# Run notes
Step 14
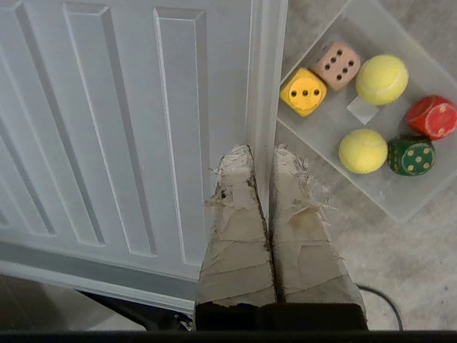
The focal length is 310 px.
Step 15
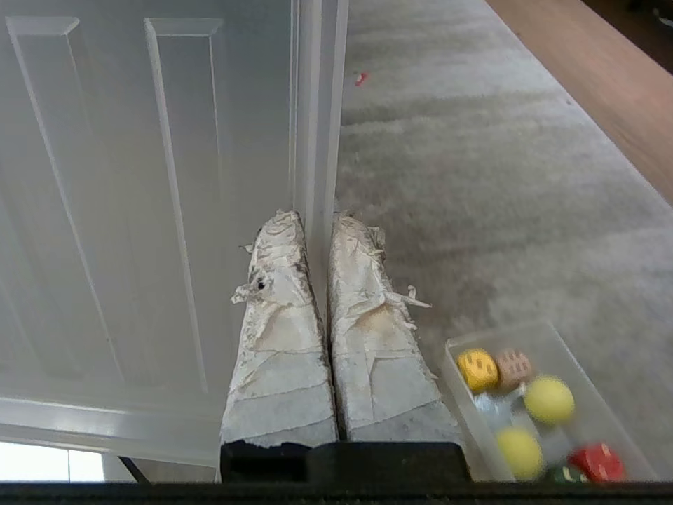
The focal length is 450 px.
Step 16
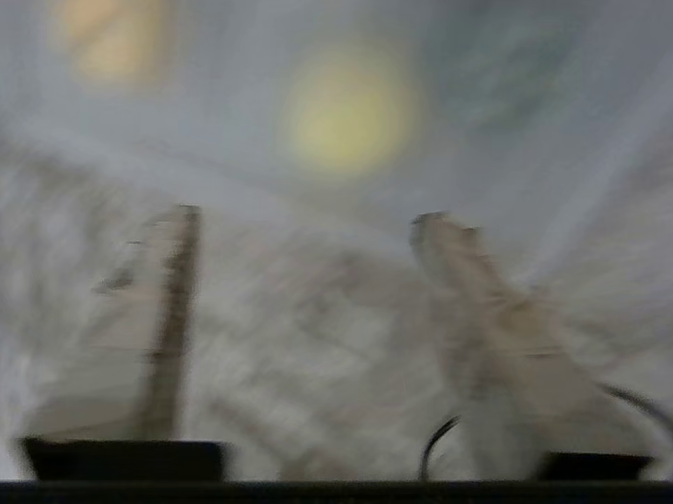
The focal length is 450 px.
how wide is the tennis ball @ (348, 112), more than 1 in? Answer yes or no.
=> Yes
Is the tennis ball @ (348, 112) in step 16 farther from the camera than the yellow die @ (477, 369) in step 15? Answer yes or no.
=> No
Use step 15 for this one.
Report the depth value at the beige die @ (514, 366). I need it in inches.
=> 26.3 in
